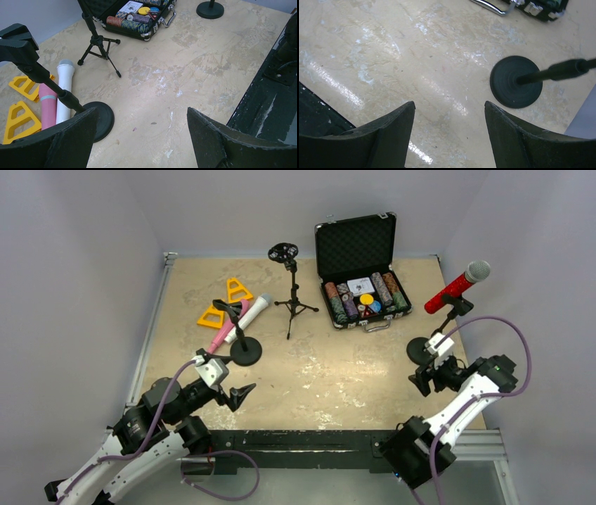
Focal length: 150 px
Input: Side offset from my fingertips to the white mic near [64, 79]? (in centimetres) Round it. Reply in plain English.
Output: The arm's lateral step to align the jaws with the white mic near [64, 79] is 24 centimeters left.
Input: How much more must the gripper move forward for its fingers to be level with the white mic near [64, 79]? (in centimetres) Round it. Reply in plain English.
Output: The forward offset of the white mic near [64, 79] from the gripper's fingertips along the tool axis is 23 centimeters.
